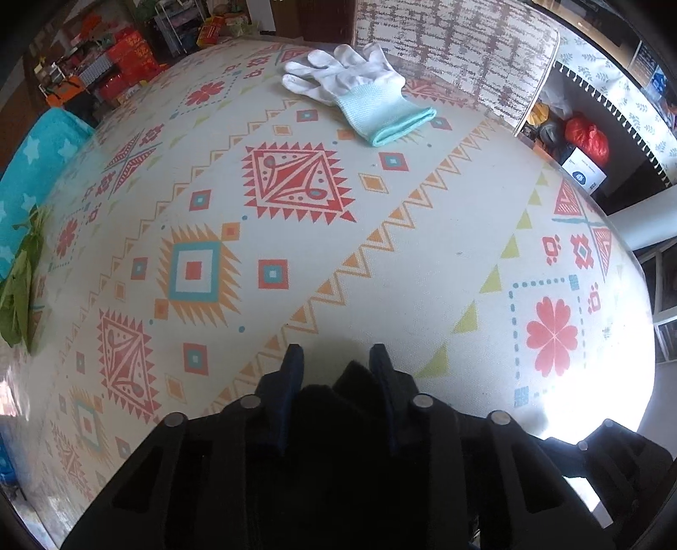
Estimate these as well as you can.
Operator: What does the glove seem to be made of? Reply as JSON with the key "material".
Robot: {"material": "knitted fabric"}
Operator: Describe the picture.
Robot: A black gripper is over a table with a colorful geometric-patterned covering, with a white and mint glove near the far edge, green leaves at the left, and a chair and cluttered shelves behind.
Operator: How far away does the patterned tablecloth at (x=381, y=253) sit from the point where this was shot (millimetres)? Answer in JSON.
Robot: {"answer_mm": 152}
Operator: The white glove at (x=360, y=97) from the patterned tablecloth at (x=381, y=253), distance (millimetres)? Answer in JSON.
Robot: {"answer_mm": 138}
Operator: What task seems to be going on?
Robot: The gripper seems to be approaching the table, perhaps to pick up or handle the item lying on it.
